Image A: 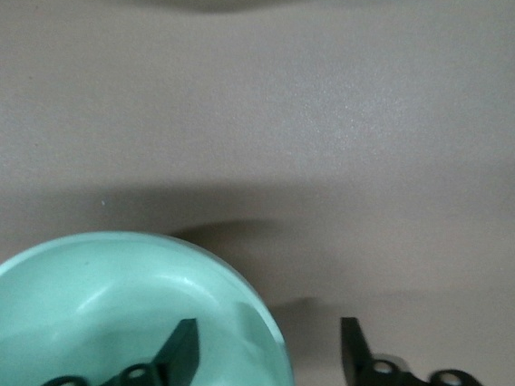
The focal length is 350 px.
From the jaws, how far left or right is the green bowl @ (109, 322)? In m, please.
Left: 0.077 m

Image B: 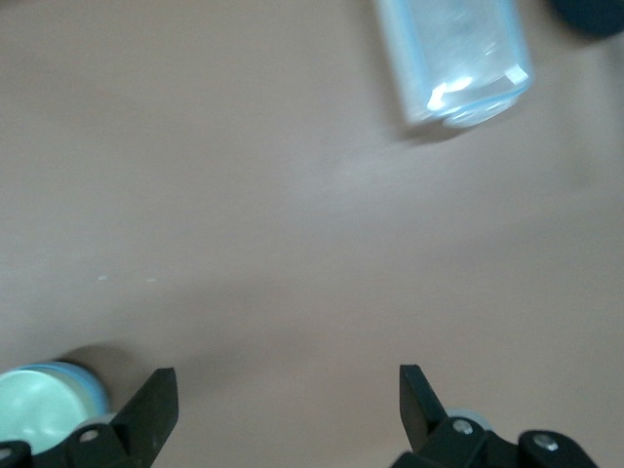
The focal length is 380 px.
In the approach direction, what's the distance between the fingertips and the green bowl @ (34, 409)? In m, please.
Around 0.228 m

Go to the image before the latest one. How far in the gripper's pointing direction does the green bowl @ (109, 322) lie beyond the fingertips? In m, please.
Around 0.005 m

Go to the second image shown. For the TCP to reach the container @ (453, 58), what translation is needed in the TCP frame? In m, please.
Right: 0.177 m, up: 0.233 m, forward: 0.302 m

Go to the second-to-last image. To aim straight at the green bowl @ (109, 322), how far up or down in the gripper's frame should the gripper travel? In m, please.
Up: 0.003 m

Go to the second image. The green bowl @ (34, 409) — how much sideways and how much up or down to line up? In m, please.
Left: 0.290 m, down: 0.156 m

